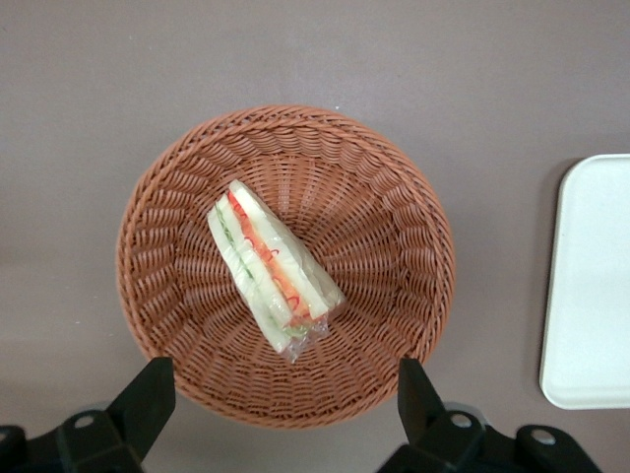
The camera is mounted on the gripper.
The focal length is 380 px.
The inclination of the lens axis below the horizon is 78°.
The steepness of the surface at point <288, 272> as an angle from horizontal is 45°.
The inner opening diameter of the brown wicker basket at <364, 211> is 27.2 cm.
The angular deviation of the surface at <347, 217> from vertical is 84°.
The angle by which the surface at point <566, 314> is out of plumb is 89°.
